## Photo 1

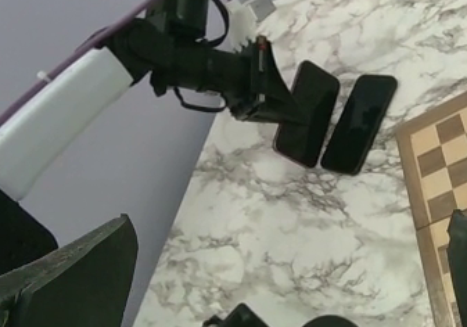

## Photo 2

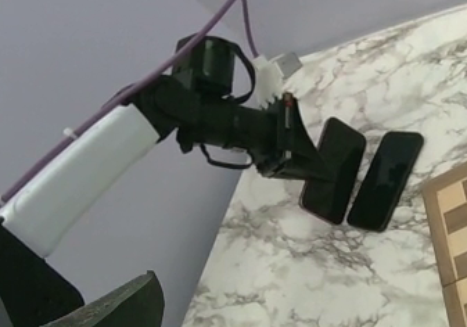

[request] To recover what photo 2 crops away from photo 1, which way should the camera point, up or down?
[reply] down
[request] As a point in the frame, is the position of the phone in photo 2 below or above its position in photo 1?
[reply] below
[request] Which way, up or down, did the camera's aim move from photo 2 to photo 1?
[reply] down
